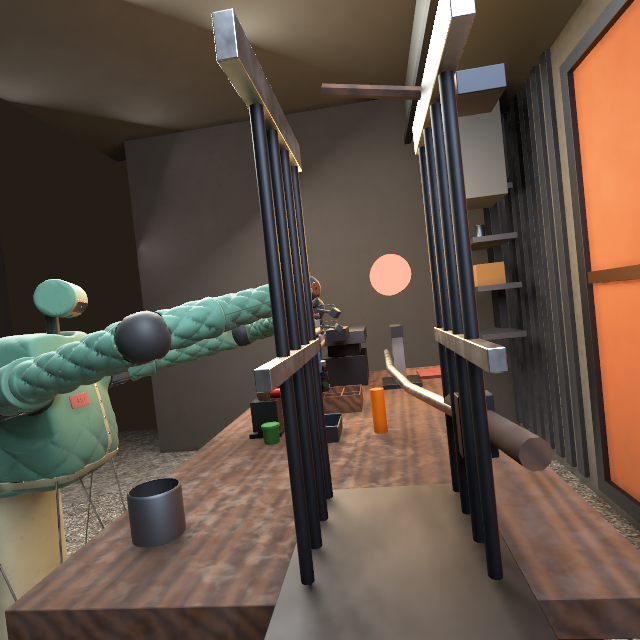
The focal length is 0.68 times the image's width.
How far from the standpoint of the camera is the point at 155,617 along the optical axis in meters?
0.709

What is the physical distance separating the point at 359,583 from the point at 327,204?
389.6cm

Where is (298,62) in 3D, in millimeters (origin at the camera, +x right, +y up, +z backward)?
(-167, 2000, -3444)

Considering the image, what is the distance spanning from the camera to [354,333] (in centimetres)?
241.3

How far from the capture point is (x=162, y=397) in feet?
14.900

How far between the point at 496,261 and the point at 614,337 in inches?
60.44

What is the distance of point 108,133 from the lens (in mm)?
4322

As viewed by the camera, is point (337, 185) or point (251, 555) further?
point (337, 185)

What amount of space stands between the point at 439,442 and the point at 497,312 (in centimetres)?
253.8

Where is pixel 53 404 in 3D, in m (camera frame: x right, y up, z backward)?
(-0.775, -0.246, -1.290)

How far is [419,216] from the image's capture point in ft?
13.636

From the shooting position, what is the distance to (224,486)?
119.2cm

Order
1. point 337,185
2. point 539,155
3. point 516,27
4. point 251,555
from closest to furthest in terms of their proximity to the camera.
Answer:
point 251,555 → point 516,27 → point 539,155 → point 337,185

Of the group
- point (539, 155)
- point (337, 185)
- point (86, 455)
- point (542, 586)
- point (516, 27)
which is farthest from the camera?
point (337, 185)

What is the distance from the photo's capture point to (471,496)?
741 millimetres

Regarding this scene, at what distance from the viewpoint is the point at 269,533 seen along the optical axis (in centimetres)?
90.9

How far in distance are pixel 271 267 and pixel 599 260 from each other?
2.096 m

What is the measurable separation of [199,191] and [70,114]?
1.232 metres

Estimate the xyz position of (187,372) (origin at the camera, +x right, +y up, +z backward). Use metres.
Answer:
(-1.344, -0.532, -4.498)

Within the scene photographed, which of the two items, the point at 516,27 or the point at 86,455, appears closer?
the point at 86,455

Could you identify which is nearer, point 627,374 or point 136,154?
point 627,374

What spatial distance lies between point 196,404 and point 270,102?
414.4cm

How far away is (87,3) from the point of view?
2.595 m
